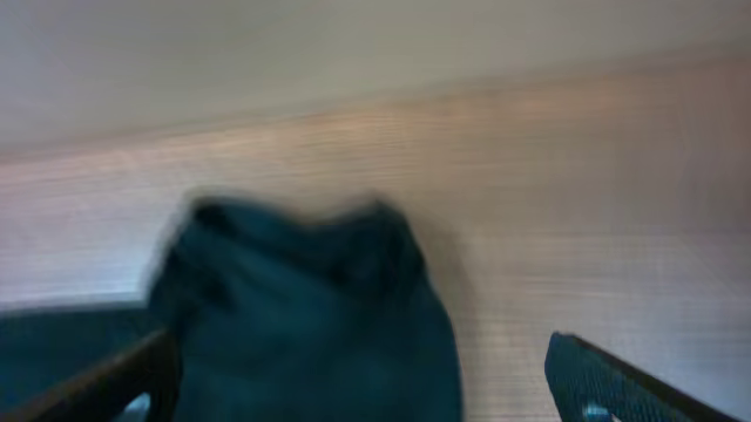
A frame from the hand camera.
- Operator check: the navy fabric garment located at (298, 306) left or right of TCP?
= left
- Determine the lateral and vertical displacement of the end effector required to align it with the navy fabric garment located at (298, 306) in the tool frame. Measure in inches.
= 1.6 to the left, 2.4 down
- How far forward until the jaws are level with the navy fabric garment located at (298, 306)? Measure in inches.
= 3.6
